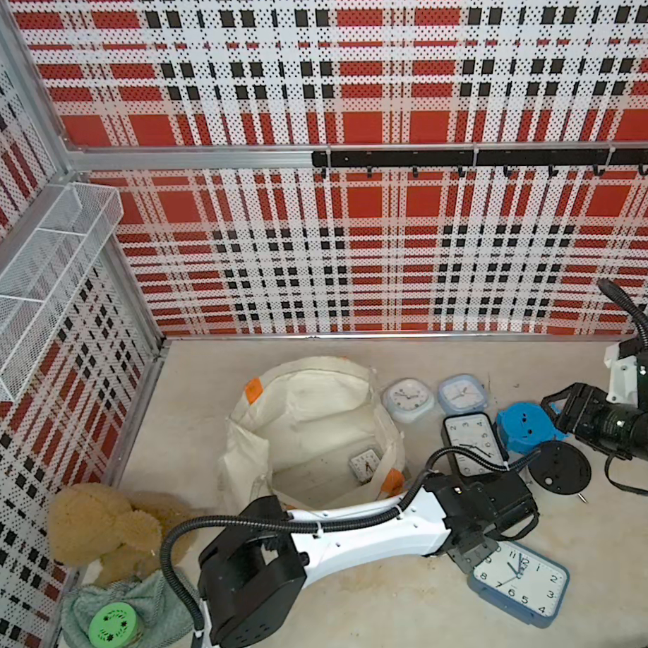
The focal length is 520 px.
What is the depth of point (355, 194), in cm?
99.3
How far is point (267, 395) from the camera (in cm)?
87.9
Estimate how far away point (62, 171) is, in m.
0.906
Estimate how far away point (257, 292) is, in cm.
118.8
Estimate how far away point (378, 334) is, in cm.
128.0
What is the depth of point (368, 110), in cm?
86.6
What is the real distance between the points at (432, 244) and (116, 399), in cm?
75.5
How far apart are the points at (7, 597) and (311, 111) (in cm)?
90.3
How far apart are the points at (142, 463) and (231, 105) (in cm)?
68.0
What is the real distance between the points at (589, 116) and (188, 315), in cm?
92.8
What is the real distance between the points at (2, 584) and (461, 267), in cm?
100.4
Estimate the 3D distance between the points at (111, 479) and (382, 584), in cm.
59.2
